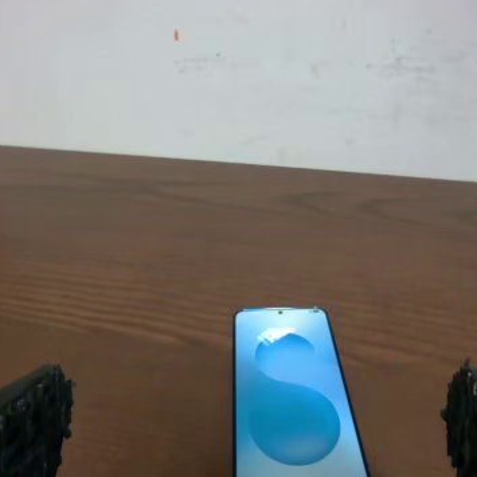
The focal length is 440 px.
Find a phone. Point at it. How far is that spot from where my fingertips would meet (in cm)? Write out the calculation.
Where the fingertips would meet: at (258, 390), depth ≈ 9.5 cm
Phone: at (296, 441), depth ≈ 25.3 cm
Ahead = object depth − fingertip depth = 25.3 − 9.5 = 15.8 cm
Right of the fingertips ≈ 2.0 cm
Down from the fingertips ≈ 8.6 cm
Total distance = √(ahead² + right² + down²) = √(15.8² + 2.0² + 8.6²) = 18.1 cm
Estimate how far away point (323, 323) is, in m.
0.335
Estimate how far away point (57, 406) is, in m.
0.091
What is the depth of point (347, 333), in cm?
34.1
